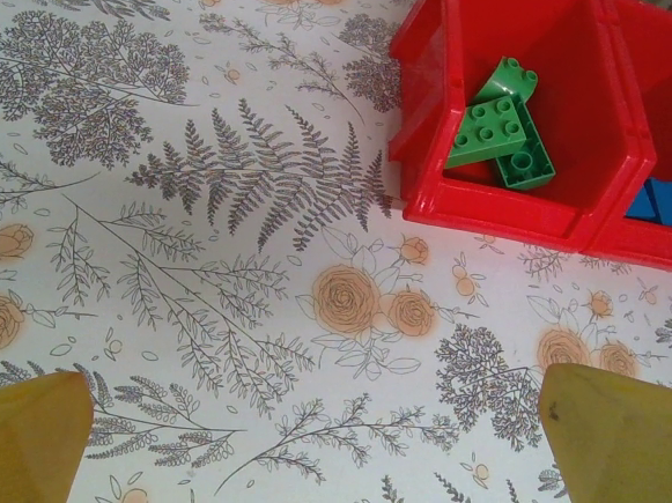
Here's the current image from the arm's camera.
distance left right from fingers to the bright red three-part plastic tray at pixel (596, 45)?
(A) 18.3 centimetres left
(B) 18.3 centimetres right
(B)
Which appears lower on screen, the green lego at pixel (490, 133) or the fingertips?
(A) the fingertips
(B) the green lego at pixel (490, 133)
(A)
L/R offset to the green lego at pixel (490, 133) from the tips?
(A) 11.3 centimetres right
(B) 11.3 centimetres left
(A)
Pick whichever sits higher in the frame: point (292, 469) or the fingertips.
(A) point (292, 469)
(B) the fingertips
(B)
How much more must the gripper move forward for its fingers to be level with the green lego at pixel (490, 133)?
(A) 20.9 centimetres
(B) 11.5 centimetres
(A)
